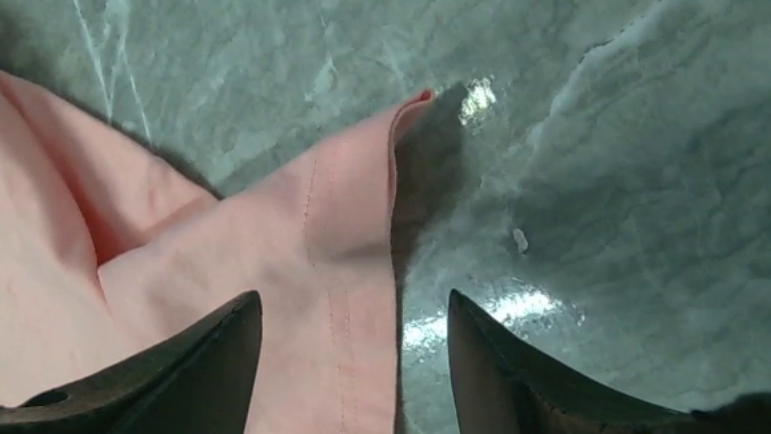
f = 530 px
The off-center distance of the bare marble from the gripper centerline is 6.7cm right.
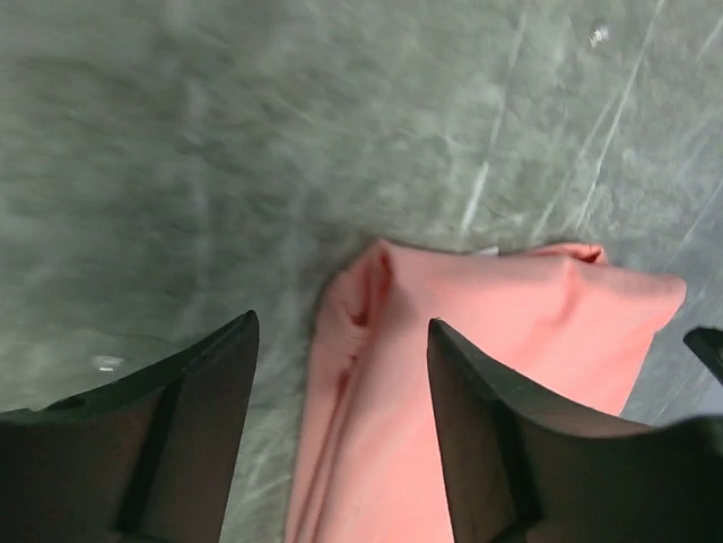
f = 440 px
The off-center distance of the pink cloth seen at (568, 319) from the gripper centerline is 12.0cm right.
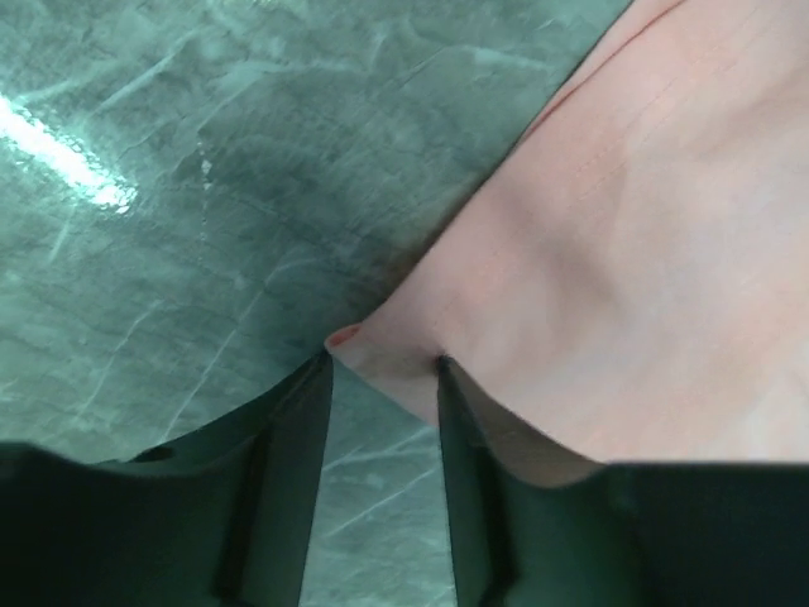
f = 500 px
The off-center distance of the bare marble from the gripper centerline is 3.7cm left.
